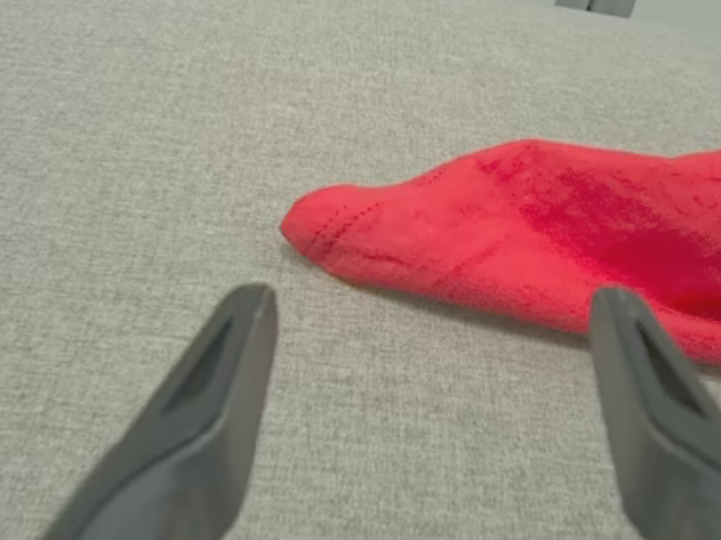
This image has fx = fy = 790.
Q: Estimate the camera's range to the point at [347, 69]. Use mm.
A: 311 millimeters
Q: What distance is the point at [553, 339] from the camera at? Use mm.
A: 213 millimeters
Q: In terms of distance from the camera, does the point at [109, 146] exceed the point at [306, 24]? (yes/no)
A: no
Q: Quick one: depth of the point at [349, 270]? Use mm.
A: 219 millimeters
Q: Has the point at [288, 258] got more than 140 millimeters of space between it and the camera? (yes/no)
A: yes
